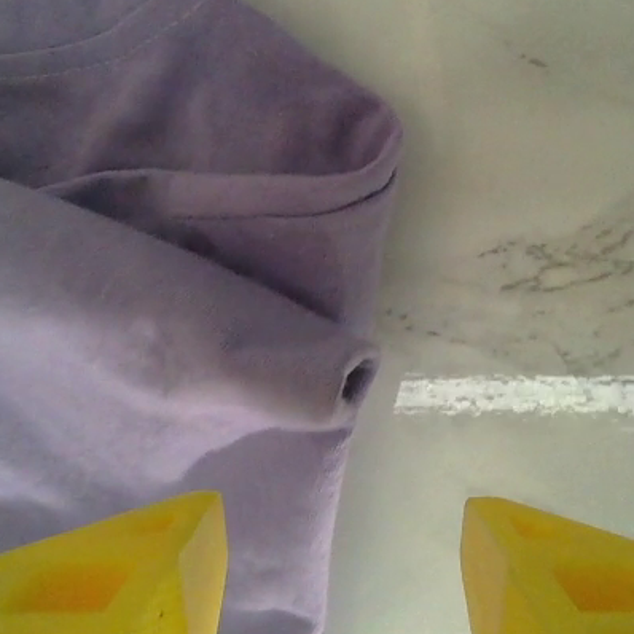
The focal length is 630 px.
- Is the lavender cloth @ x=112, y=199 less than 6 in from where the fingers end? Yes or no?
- Yes
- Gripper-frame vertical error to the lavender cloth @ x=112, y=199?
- 1.2 in up
